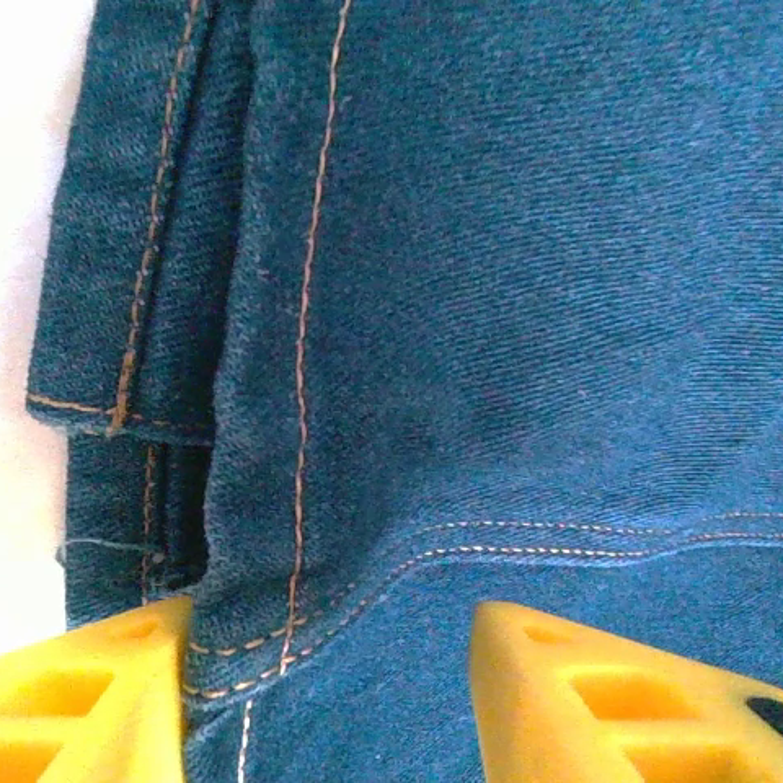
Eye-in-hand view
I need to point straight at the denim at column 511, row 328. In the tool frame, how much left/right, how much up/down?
Right 26 mm, up 38 mm.
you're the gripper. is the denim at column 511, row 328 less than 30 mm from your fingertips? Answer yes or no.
No.
